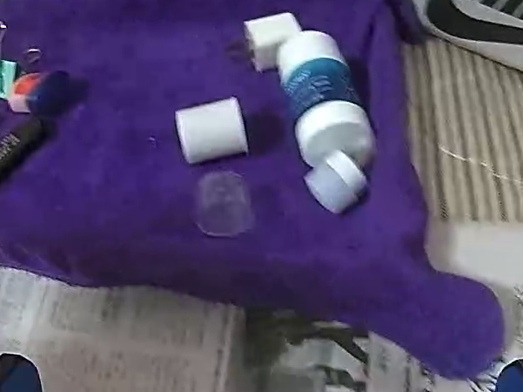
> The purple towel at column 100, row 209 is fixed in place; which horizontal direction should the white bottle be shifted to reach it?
left
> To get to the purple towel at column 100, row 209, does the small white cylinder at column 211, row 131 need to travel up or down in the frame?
down
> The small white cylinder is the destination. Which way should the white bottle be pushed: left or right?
left
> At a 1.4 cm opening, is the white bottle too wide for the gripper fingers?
yes
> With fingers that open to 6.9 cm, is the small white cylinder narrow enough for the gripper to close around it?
yes
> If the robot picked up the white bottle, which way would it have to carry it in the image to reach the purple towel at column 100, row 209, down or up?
down
